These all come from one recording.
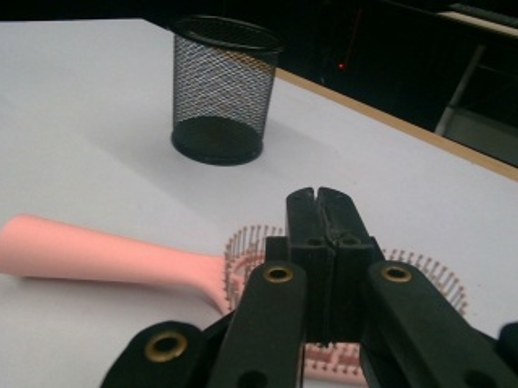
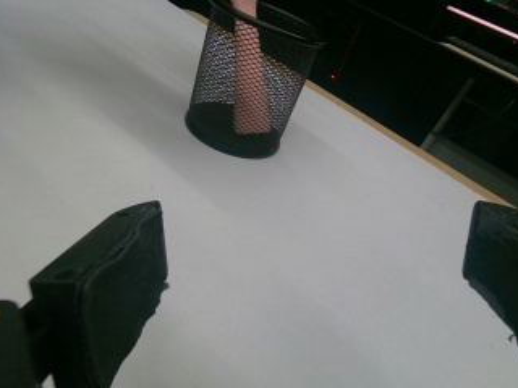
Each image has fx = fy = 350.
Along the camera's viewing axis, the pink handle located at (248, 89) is 24.8 cm out.
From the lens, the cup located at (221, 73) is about 24.8 cm away.
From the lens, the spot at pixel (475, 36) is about 134.4 cm away.
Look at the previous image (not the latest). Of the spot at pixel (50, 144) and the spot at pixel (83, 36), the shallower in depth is the spot at pixel (50, 144).
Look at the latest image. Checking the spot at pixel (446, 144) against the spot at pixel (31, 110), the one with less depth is the spot at pixel (31, 110).
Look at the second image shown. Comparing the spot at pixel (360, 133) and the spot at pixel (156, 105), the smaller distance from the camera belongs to the spot at pixel (156, 105).
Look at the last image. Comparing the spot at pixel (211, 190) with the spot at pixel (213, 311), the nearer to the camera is the spot at pixel (213, 311).
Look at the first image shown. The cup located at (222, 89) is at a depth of 26.2 cm.
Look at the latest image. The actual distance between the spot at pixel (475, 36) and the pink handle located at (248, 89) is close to 151.2 cm.
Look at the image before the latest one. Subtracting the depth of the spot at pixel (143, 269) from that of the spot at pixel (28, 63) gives 22.9 cm.
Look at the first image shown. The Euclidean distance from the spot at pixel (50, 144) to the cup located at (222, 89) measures 14.1 cm.
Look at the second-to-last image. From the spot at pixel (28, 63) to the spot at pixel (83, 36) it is 13.7 cm.
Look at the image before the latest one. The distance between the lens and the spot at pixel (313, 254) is 7.3 cm.
